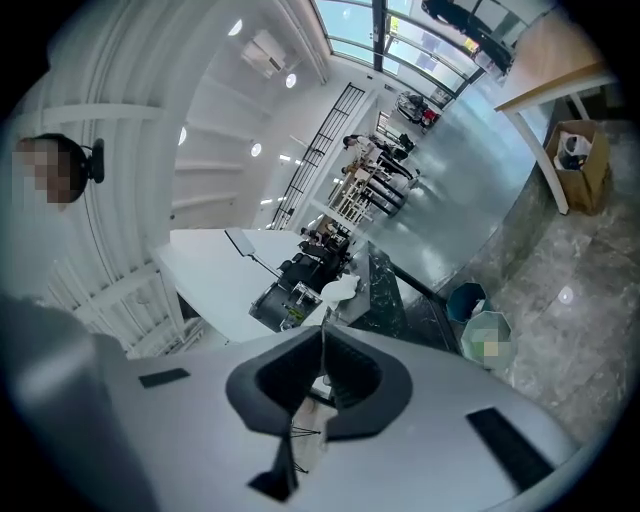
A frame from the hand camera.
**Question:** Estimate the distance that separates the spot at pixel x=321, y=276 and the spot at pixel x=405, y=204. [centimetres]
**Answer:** 201.2 cm

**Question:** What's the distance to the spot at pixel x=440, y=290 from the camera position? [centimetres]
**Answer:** 84.4 cm

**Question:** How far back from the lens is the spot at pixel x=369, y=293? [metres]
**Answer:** 0.415 m

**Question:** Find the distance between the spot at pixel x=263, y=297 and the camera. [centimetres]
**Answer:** 204.2 cm

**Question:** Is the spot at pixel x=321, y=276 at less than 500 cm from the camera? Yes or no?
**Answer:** Yes

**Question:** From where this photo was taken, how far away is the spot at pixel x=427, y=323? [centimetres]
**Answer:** 70.6 cm

